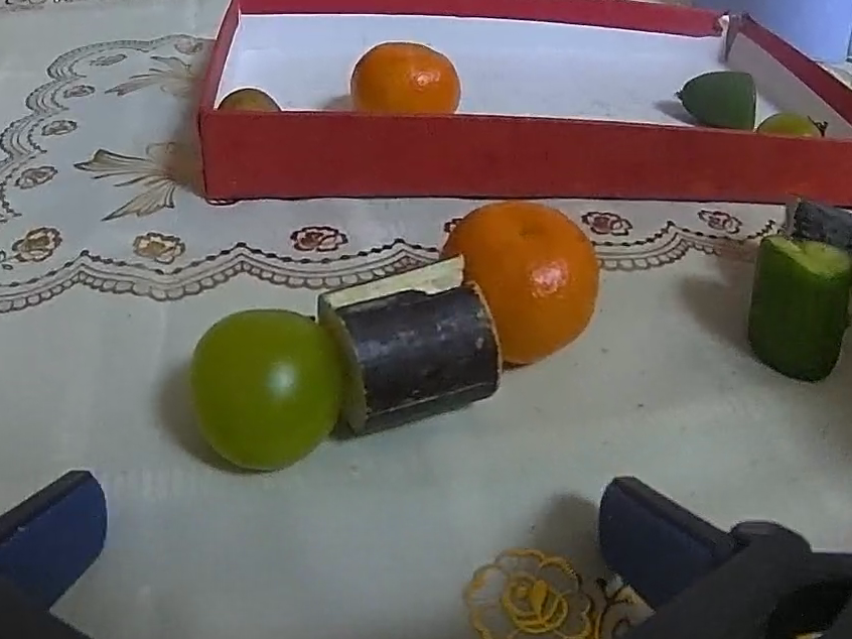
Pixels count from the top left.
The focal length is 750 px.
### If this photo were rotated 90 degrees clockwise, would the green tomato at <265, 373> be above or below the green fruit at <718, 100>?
above

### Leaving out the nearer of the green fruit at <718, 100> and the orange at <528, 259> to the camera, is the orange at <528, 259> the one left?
no

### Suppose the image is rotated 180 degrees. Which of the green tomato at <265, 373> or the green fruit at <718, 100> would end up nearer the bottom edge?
the green fruit

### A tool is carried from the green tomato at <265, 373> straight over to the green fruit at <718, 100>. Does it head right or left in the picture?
right

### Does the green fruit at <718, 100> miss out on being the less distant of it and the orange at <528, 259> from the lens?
yes

